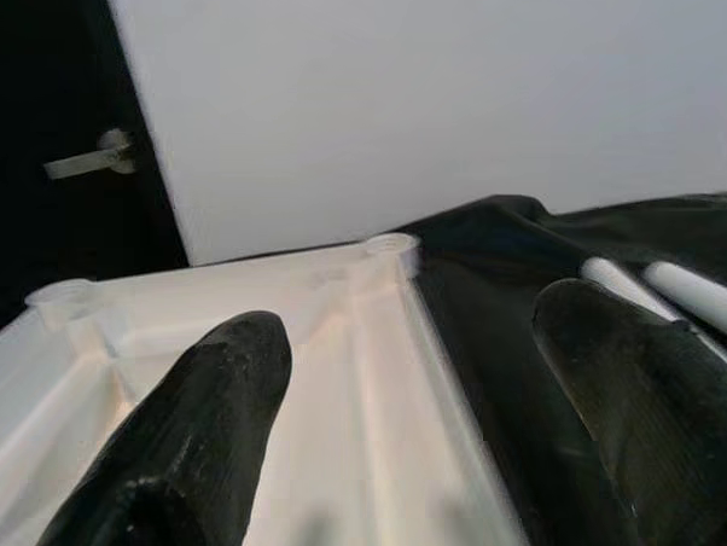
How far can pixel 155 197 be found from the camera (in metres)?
0.640

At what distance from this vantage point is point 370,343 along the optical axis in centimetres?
34.6

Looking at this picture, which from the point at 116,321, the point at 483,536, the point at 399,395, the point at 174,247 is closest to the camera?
the point at 483,536

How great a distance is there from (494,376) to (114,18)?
1.867ft

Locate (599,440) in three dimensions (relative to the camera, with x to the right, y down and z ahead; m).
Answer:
(0.040, 0.028, 0.081)

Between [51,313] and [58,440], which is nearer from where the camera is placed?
[58,440]

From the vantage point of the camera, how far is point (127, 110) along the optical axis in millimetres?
602

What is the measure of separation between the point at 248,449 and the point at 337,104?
564 mm

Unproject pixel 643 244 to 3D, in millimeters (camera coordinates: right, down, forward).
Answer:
(261, -26, 451)

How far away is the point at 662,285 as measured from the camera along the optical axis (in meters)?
0.370

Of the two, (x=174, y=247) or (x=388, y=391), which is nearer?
(x=388, y=391)

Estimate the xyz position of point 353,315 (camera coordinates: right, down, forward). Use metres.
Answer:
(-0.007, 0.034, 0.391)

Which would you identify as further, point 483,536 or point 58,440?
point 58,440

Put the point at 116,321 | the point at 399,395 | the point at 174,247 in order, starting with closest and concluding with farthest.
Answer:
1. the point at 399,395
2. the point at 116,321
3. the point at 174,247

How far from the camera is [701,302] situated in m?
0.334

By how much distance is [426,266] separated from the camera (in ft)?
1.622

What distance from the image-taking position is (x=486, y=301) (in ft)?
1.350

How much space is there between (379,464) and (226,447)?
7.40 inches

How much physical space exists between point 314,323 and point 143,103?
384mm

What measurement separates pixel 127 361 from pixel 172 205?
0.311 m

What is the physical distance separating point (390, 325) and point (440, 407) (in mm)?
101

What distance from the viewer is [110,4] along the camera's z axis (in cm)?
55.5

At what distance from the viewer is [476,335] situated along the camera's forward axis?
14.36 inches
